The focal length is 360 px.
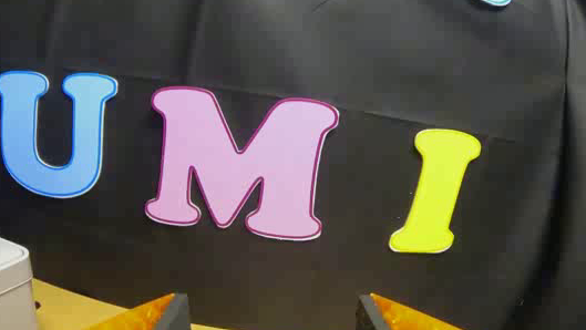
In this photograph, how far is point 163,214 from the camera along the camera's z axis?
0.741 metres

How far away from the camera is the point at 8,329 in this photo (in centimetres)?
39.3

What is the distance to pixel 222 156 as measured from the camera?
71.5cm

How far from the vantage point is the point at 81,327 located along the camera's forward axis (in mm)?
692

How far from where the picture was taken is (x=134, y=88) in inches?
27.12

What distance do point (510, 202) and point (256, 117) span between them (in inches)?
25.65

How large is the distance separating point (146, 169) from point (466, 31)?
80.4 centimetres

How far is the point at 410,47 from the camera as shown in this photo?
69.5cm

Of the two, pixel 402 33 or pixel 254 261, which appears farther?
pixel 254 261

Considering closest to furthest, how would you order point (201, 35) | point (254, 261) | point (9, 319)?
point (9, 319), point (201, 35), point (254, 261)

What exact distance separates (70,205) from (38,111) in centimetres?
27.3

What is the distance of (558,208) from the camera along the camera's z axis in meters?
0.755

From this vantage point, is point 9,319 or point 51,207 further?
point 51,207

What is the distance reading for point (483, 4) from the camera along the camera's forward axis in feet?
2.255

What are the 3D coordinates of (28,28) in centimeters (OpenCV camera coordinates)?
(-65.6, -38.2, 64.3)

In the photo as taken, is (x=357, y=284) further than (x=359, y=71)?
Yes

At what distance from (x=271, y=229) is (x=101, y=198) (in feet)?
1.315

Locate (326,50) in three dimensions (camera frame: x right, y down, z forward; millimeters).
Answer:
(71, -264, 691)

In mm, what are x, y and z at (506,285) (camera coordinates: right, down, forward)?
(598, 382, 808)

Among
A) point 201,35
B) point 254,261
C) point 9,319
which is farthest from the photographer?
point 254,261

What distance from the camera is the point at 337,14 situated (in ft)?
2.245

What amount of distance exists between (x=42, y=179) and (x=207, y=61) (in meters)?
0.525

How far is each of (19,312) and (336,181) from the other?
0.684 m
